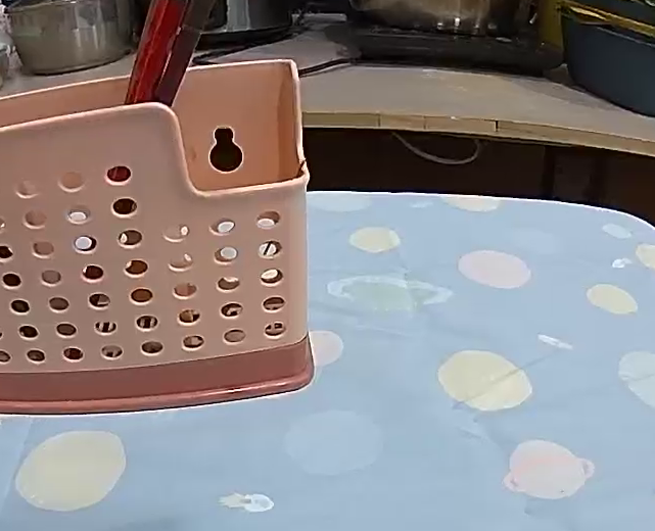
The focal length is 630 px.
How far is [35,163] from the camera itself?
0.229 metres

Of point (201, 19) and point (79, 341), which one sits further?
point (79, 341)

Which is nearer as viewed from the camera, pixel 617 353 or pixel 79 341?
pixel 79 341

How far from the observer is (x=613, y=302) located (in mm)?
381

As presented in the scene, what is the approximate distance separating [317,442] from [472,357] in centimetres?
10.3

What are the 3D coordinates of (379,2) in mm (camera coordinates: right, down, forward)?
(80, -354, 800)

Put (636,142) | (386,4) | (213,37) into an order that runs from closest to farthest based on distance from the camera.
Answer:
1. (636,142)
2. (386,4)
3. (213,37)

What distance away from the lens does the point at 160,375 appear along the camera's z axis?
0.945 feet

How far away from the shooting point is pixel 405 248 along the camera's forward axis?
43.0 cm

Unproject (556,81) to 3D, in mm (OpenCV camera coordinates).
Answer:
(314, -257, 799)

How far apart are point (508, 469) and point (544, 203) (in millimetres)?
302

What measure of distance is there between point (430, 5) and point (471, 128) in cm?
25.2

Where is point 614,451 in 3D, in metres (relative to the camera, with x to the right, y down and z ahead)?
(0.139, 0.080, 0.269)

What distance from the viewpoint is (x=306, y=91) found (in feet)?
2.196

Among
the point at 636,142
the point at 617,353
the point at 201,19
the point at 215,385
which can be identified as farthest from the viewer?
the point at 636,142

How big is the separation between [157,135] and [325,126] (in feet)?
1.286

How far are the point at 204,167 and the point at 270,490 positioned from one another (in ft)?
0.514

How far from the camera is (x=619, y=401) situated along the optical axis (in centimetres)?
29.9

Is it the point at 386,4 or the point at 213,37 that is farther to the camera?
the point at 213,37

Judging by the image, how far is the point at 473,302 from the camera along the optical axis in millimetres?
375

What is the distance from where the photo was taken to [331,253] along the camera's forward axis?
1.389ft

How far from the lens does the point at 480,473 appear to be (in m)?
0.259

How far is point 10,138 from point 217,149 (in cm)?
10.8
